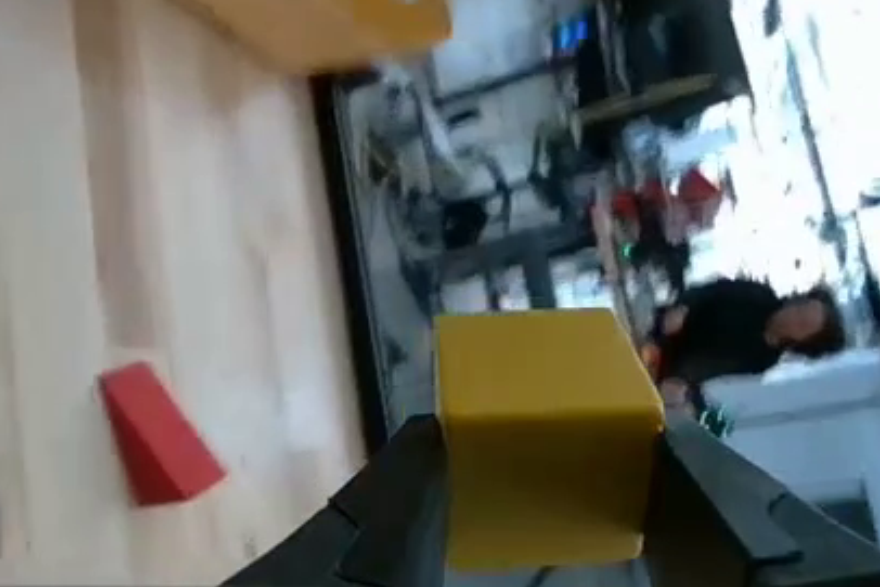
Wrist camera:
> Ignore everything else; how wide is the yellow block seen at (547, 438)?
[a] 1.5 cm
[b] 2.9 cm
b
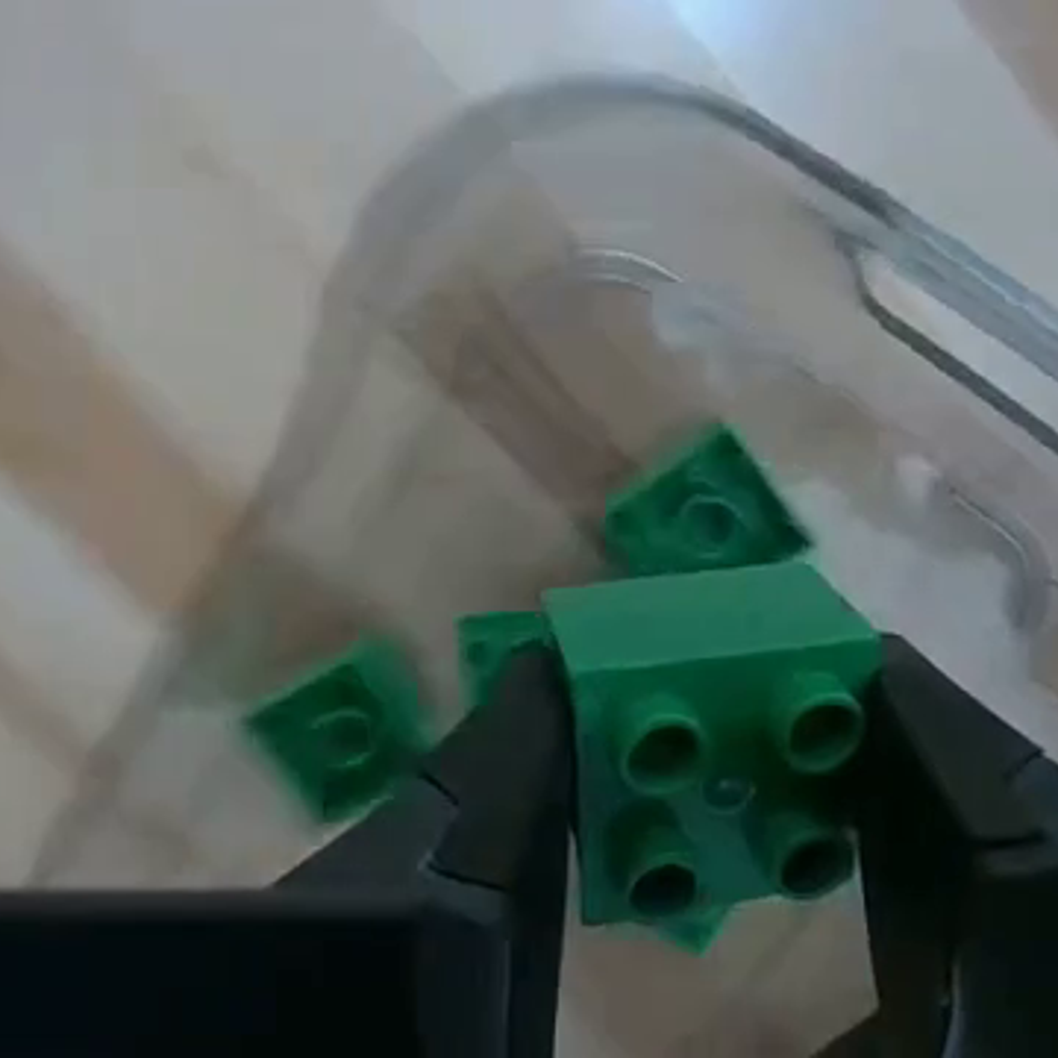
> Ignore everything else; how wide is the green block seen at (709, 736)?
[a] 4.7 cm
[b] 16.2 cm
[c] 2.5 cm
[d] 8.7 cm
c
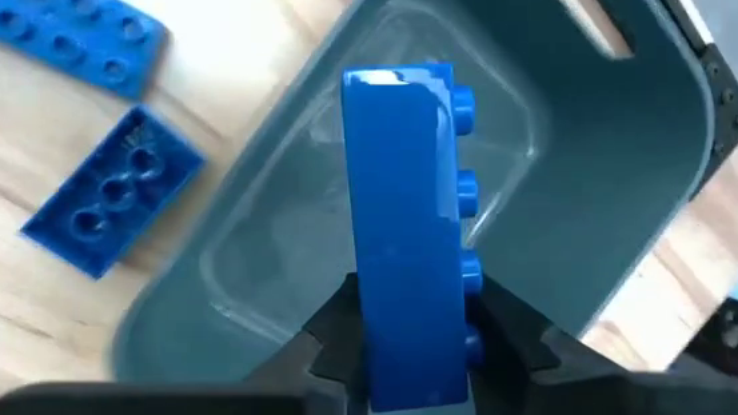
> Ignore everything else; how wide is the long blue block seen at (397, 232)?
1.9 cm
